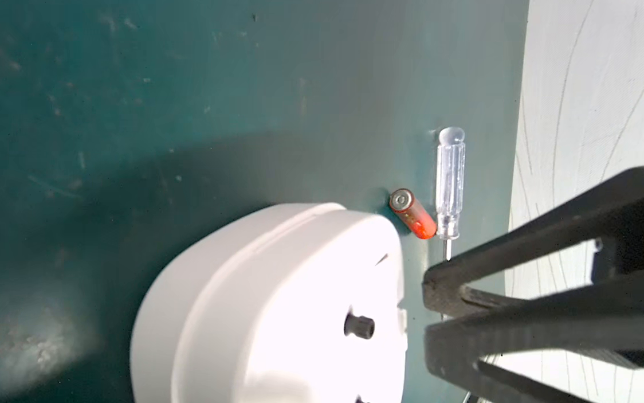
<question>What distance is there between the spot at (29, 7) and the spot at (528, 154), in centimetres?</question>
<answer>My estimate is 63.8 centimetres.</answer>
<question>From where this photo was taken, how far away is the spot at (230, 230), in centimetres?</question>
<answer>About 10.5 centimetres from the camera.</answer>
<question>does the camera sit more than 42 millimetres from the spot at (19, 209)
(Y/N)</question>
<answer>Y</answer>
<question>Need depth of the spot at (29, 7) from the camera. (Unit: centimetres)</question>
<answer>About 6.7 centimetres from the camera.</answer>
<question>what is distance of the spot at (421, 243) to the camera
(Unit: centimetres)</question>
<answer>Depth: 27.1 centimetres.</answer>
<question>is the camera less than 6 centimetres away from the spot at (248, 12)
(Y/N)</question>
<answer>N</answer>
